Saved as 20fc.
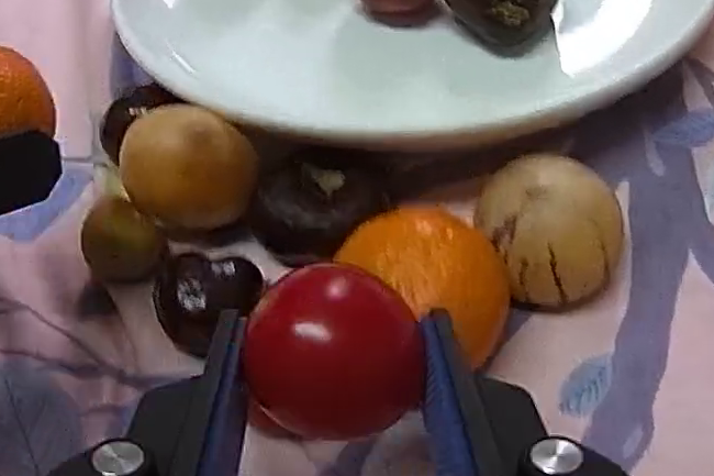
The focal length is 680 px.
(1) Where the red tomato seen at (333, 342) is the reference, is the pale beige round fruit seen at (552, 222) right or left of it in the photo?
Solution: Right
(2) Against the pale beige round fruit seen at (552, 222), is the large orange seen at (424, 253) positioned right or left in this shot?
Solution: Left
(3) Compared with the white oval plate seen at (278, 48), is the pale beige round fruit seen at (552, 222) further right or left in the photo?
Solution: Right
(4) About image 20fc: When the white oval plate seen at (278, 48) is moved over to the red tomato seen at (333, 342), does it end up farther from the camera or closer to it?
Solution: Closer
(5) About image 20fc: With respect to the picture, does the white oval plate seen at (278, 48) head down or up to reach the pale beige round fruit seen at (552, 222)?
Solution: Down
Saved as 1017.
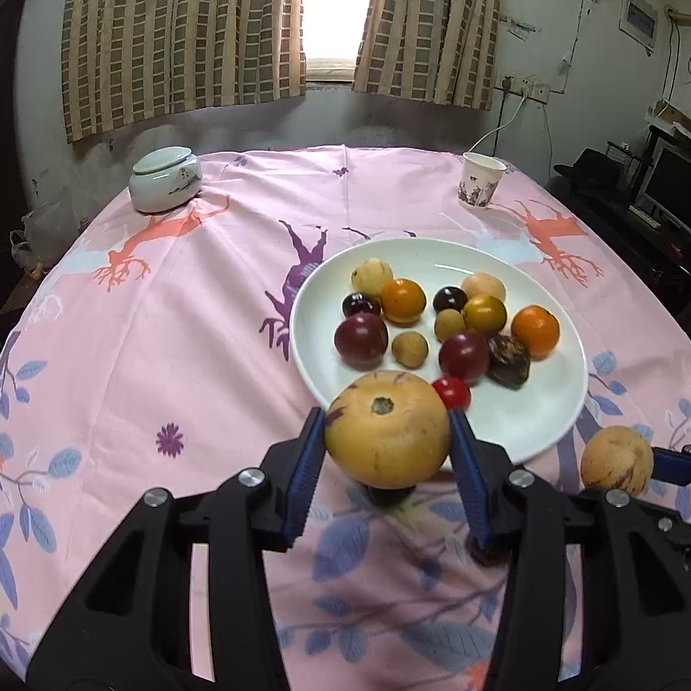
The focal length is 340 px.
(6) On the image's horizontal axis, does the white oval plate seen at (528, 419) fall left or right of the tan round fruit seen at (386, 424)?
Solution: Right
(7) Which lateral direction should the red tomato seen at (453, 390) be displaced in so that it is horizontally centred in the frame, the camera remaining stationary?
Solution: Left
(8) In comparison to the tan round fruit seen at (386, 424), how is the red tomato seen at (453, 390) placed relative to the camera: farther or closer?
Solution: Farther
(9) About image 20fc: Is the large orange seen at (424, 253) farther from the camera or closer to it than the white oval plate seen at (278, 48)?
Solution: Closer
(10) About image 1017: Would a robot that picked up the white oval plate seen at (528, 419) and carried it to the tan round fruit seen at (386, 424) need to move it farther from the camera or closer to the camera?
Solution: Closer
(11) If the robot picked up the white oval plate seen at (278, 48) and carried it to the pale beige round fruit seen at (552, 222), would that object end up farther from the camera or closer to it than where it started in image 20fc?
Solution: Closer
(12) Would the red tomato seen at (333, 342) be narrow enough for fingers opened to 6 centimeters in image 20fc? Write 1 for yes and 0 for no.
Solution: 1
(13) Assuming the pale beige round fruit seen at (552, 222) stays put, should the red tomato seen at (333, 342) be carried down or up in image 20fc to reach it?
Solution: Up
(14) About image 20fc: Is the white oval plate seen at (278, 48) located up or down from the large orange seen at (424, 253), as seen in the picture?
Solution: Up
